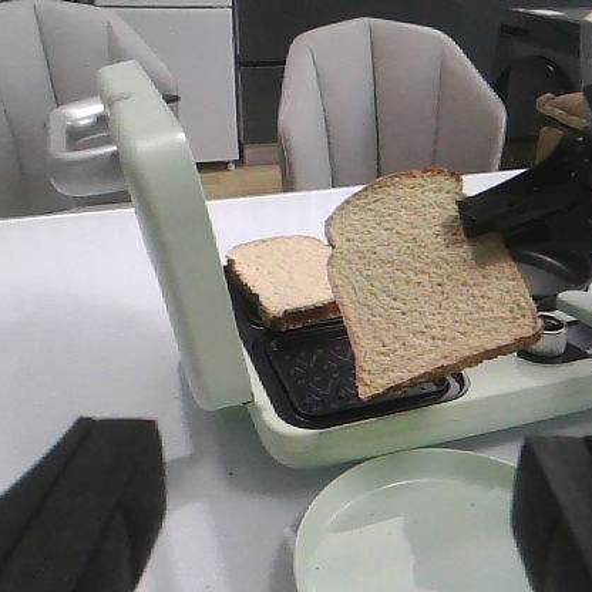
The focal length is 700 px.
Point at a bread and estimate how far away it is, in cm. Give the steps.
Location: (436, 302)
Opposite edges: (338, 300), (503, 247)
Span in pixels = sqrt((503 - 338)^2 + (300 - 247)^2) = 173 px
Actual span: about 9.4 cm
Depth = focal length * actual span / span in pixels = 700 * 9.4 / 173 = 38.0 cm
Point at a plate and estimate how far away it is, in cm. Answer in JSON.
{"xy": [414, 589], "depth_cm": 39.3}
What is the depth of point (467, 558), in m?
0.413
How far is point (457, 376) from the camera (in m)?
0.482
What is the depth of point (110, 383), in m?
0.569
